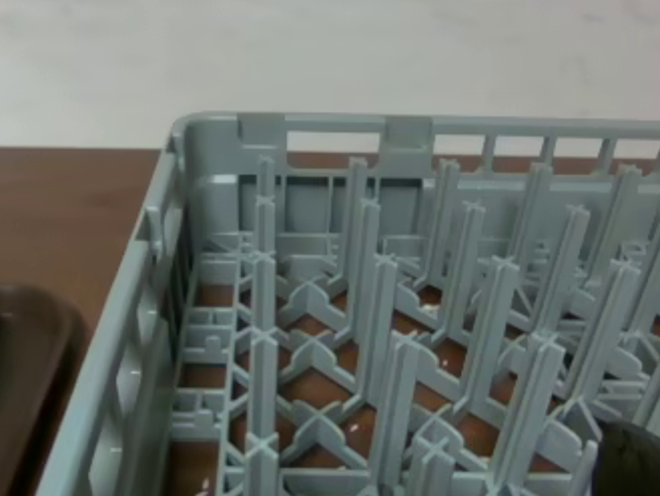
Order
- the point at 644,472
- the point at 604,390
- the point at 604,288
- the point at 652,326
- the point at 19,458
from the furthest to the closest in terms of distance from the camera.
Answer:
the point at 652,326, the point at 604,390, the point at 604,288, the point at 19,458, the point at 644,472

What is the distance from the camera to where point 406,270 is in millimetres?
434

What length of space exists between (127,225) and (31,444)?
215 millimetres

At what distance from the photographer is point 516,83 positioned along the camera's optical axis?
597mm

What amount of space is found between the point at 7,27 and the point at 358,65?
30.7cm

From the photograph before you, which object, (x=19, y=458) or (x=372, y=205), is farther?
(x=372, y=205)

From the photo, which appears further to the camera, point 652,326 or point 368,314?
point 652,326

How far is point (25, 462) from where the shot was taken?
285mm

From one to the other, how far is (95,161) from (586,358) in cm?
43.5

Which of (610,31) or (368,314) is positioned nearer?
(368,314)

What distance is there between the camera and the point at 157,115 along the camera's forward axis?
58.4 centimetres

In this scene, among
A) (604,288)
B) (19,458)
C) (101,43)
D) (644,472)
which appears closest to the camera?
(644,472)

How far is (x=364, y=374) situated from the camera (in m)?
0.328

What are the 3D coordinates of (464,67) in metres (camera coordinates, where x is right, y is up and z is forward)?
(0.116, 0.159, 0.586)

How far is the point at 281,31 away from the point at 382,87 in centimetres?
10.2

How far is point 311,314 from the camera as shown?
1.280ft

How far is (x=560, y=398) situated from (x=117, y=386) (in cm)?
22.6

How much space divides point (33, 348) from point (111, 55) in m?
0.304

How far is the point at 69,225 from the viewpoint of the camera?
47.3 centimetres

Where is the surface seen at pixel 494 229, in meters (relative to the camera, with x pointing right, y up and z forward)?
(0.108, 0.012, 0.448)

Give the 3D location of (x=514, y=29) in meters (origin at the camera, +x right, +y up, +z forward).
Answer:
(0.156, 0.187, 0.573)

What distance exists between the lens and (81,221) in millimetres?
480

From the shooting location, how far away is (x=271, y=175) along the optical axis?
0.417 m
